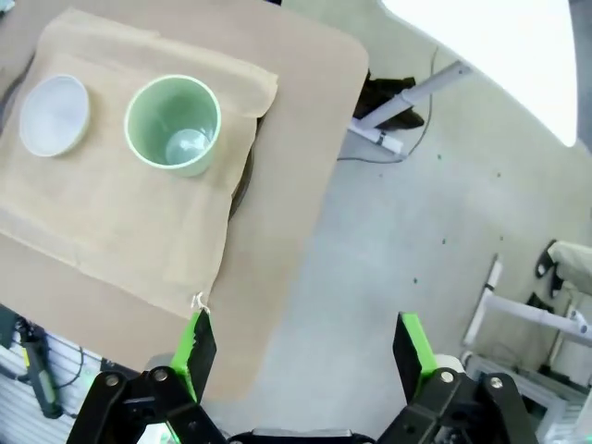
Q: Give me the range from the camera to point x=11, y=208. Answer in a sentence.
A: From where the picture was taken, point x=11, y=208 is about 0.36 metres away.
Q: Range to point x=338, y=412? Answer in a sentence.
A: The camera sees point x=338, y=412 at a depth of 1.48 metres.
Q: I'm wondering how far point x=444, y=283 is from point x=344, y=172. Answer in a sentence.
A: From point x=344, y=172 to point x=444, y=283 it is 0.76 metres.
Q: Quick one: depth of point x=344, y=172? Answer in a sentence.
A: The range from the camera to point x=344, y=172 is 1.44 metres.
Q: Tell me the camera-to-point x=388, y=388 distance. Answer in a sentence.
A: Point x=388, y=388 is at a depth of 1.53 metres.
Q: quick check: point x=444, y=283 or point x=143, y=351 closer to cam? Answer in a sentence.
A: Looking at point x=444, y=283 and point x=143, y=351, what sits nearer the lens is point x=143, y=351.
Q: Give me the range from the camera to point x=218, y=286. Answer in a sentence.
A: Relative to the camera, point x=218, y=286 sits at a depth of 0.45 metres.
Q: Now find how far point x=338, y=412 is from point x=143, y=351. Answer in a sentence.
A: Taking depth into account, point x=143, y=351 and point x=338, y=412 are 1.33 metres apart.
